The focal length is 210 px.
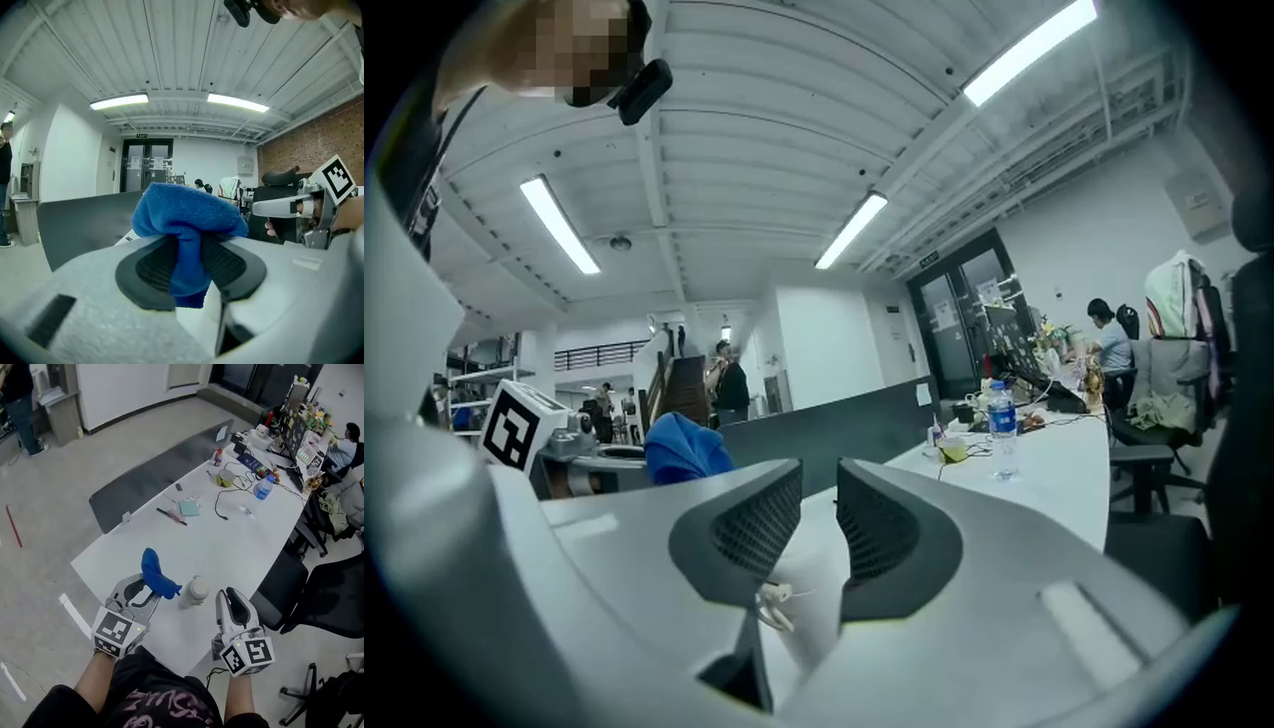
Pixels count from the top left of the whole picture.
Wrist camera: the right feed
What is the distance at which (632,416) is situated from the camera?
4.01 metres

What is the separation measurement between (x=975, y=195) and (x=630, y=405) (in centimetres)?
763.3

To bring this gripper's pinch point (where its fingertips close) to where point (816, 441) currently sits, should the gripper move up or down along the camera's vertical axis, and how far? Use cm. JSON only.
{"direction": "down", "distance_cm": 17.8}

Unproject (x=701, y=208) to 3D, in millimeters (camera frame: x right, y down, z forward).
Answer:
(-1146, -1456, 1728)

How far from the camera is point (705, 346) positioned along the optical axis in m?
4.40

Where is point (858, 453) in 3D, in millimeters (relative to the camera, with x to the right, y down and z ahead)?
(120, 292, 611)

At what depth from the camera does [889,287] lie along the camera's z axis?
3.66m

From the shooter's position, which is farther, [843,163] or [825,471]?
[843,163]

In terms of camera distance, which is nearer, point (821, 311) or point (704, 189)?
point (704, 189)

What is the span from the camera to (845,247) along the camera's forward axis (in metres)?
2.19

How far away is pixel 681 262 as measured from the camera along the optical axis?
2382 millimetres

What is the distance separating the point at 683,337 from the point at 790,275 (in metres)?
3.52

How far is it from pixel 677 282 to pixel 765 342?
5.118 feet

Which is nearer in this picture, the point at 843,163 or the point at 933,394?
the point at 933,394

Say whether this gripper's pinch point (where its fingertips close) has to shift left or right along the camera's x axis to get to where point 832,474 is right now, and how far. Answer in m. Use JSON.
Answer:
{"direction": "right", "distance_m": 0.048}

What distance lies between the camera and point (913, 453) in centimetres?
69.5

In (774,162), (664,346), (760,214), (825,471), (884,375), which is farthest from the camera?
(664,346)

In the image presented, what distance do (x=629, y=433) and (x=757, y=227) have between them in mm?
5195

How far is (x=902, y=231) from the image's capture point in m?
2.42

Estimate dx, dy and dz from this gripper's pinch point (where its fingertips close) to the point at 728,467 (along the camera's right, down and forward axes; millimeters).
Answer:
(-93, 72, 110)

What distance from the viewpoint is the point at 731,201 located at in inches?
69.01

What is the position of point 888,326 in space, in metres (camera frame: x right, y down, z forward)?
(1.150, -0.489, 3.436)

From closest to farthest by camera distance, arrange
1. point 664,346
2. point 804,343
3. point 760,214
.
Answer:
point 760,214, point 804,343, point 664,346

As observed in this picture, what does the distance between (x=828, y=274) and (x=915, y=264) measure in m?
1.47

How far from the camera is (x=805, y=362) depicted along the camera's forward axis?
270.4 cm

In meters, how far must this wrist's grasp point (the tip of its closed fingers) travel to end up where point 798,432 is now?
0.46

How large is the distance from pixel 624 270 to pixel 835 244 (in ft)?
8.99
